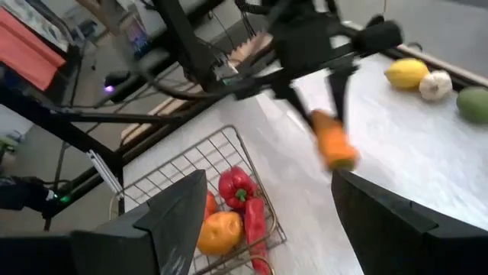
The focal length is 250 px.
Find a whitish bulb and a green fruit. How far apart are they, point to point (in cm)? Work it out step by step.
Whitish bulb: at (435, 85), depth: about 42.7 cm
Green fruit: at (474, 104), depth: about 38.4 cm
Gap in the image plane: about 4.9 cm
Depth gap = 42.7 - 38.4 = 4.3 cm
Straight-line distance = sqrt(gap in the image plane^2 + depth gap^2) = sqrt(4.9^2 + 4.3^2) = 6.5 cm
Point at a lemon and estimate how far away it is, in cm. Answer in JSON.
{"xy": [406, 73], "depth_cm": 46.4}
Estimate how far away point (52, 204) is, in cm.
71.6
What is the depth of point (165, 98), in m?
0.88
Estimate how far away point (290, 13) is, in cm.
27.6
